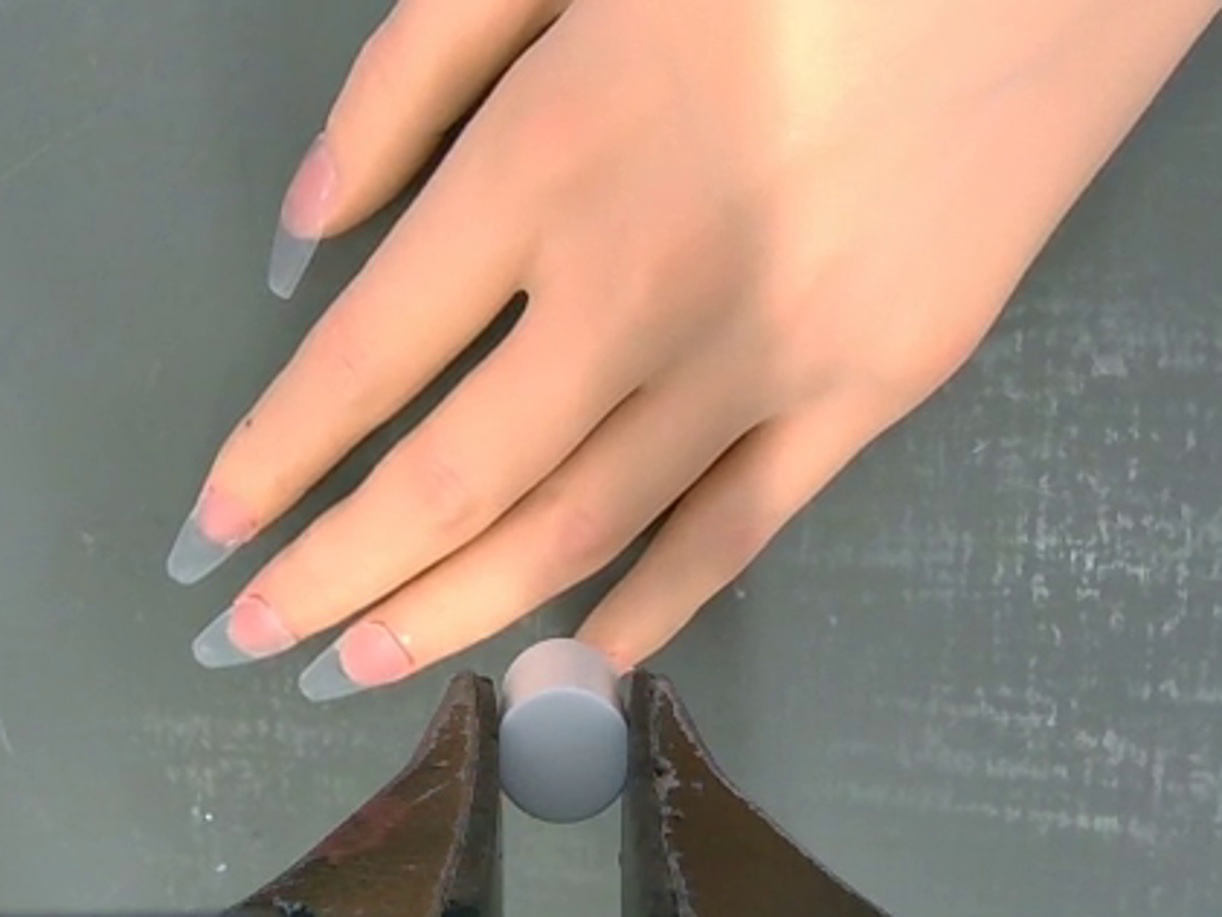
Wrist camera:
pixel of the round grey cap = x=564, y=726
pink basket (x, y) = Not found
